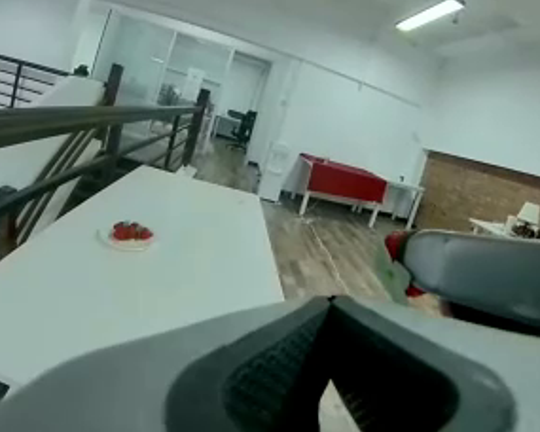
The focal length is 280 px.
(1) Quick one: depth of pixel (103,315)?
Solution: 0.50m
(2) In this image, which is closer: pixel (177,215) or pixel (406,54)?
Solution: Pixel (177,215)
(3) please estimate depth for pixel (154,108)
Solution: 1.65m
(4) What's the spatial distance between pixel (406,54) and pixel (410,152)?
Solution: 1.75m
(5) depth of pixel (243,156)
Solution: 6.91m
